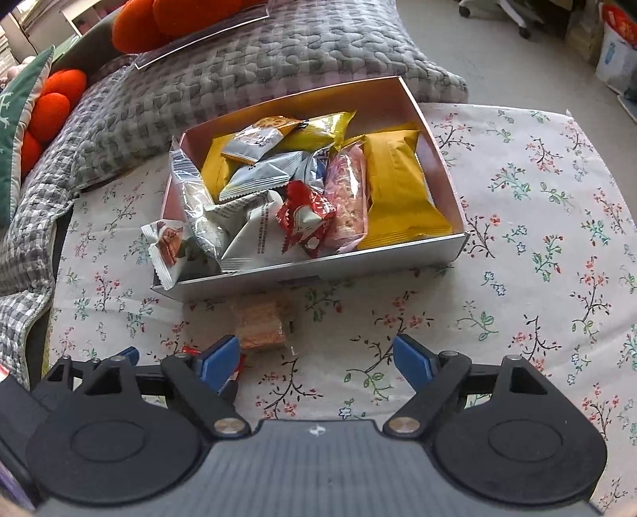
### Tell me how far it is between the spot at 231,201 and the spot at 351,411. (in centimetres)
17.9

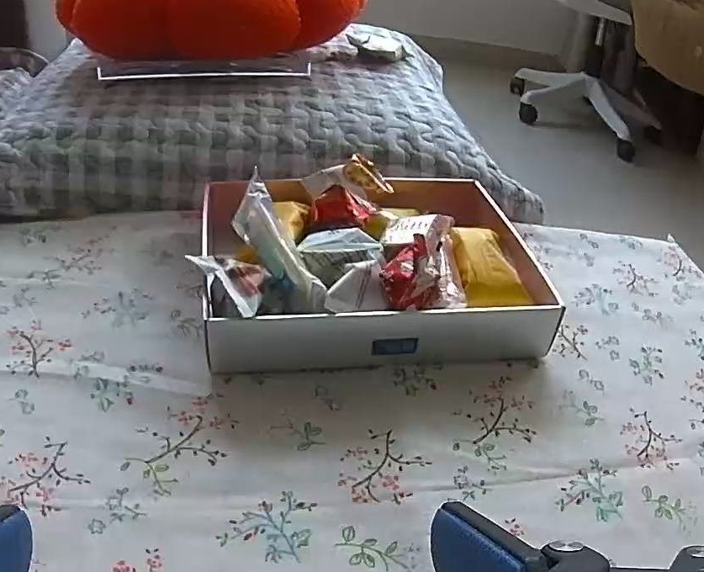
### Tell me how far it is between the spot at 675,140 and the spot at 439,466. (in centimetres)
203.9

